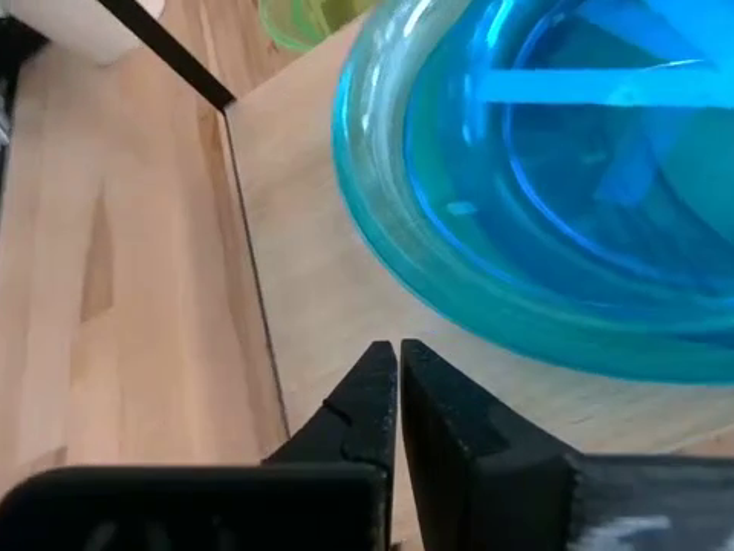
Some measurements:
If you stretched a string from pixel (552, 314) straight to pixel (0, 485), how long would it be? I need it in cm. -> About 32.2 cm.
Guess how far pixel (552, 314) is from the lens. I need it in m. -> I'd say 0.129 m.
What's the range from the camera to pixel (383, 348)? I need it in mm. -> That's 101 mm.
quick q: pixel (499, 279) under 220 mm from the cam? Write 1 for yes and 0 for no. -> 1
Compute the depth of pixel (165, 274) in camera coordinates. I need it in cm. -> It's roughly 28.1 cm from the lens.
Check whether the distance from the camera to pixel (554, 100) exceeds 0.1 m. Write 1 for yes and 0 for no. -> 1
